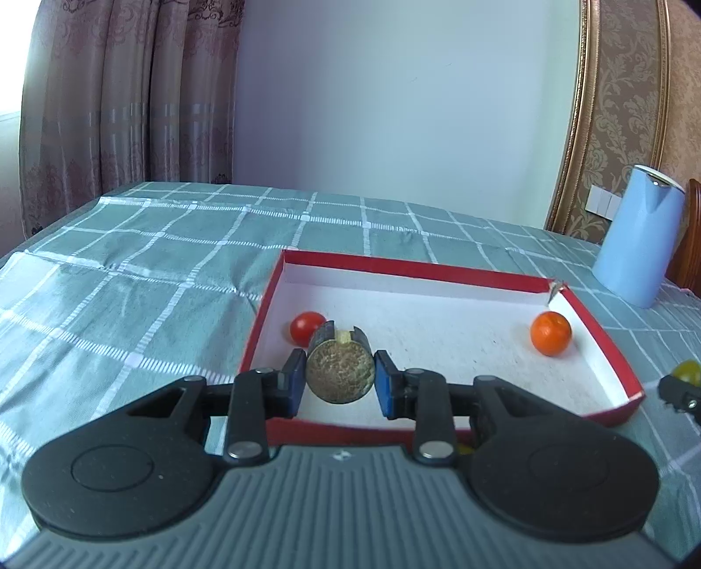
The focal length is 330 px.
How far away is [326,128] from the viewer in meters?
1.110

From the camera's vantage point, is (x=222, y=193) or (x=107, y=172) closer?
(x=222, y=193)

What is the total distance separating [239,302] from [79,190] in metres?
0.758

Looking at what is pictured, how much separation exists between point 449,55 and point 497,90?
0.201 m

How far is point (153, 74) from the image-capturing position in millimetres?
722

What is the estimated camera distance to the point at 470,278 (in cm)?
32.9

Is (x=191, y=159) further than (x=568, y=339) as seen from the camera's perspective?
Yes

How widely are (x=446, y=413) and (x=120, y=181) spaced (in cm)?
94.4

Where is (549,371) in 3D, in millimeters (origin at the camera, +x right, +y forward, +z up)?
(190, 247, -86)

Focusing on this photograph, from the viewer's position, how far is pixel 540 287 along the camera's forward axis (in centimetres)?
33.5

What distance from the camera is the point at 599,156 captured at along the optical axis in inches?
30.12

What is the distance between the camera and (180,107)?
94.4 centimetres

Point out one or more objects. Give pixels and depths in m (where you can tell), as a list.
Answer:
- orange fruit (551, 334): 0.253 m
- shallow red box (607, 346): 0.238 m
- red cherry tomato (307, 326)

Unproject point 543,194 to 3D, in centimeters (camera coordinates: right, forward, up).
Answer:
(72.0, 98.3, 29.9)

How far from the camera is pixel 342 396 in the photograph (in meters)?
0.125

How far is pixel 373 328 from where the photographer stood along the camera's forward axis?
274 millimetres

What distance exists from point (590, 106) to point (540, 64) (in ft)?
0.758

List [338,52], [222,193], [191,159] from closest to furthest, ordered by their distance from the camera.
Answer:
1. [222,193]
2. [338,52]
3. [191,159]
